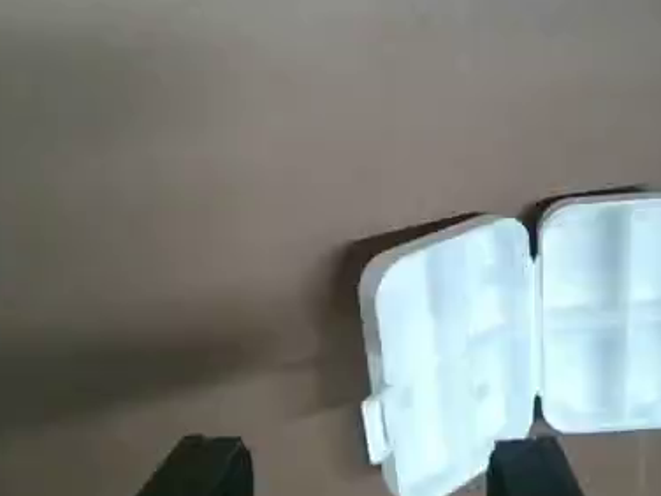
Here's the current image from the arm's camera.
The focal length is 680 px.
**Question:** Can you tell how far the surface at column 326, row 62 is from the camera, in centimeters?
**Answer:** Depth: 24.1 cm.

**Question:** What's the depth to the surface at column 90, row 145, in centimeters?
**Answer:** Estimated at 23.6 cm.

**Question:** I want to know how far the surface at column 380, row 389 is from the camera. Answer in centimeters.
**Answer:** I'd estimate 26.1 cm.

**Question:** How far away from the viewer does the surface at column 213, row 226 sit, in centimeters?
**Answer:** Somewhere near 25.3 cm.

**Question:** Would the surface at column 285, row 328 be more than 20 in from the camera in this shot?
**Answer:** No.

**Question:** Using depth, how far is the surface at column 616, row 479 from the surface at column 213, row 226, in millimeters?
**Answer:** Somewhere around 246 mm.

